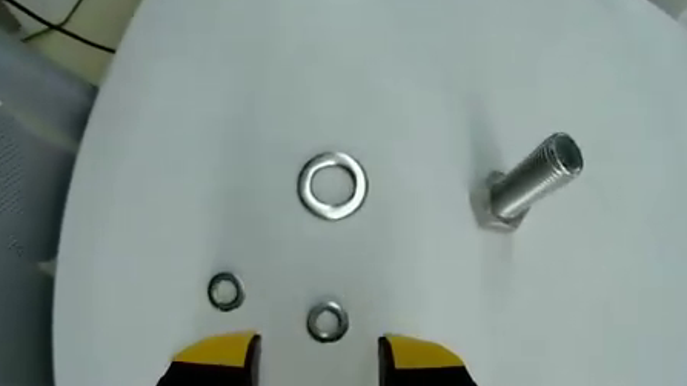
### What's the camera's distance to the small washer @ (329, 308)?
Roughly 5.7 inches.

### What's the minimum gripper opening that fits around the small washer @ (329, 308)?
My estimate is 0.8 inches.

